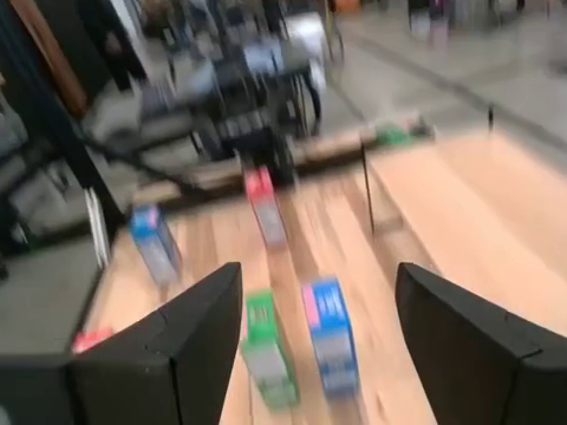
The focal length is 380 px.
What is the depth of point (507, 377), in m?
0.06
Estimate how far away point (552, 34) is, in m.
3.52
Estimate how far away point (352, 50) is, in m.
4.41
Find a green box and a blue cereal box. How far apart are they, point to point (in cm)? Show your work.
Green box: at (264, 344), depth ~ 38.5 cm
Blue cereal box: at (326, 314), depth ~ 39.3 cm
Difference across the image ~ 7.0 cm
Depth difference = 39.3 - 38.5 = 0.8 cm
Total distance = sqrt(difference across the image**2 + depth difference**2) = sqrt(7.0**2 + 0.8**2) = 7.0 cm
